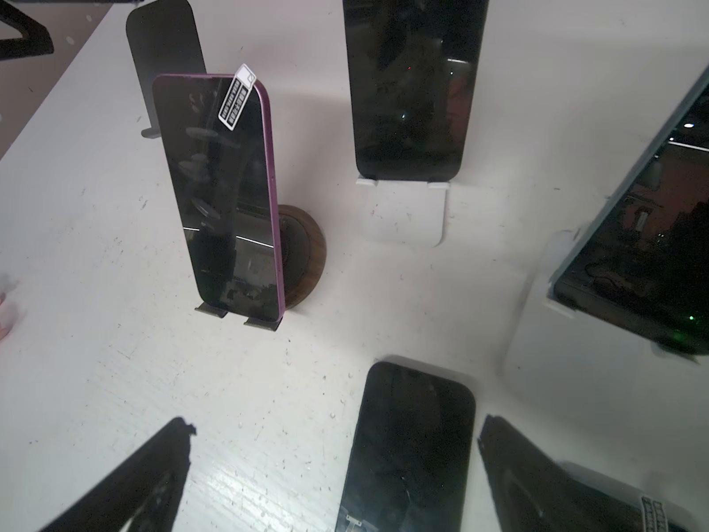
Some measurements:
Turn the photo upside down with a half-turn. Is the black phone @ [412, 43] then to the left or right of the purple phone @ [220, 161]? Left
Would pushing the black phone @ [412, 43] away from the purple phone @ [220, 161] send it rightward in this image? Yes
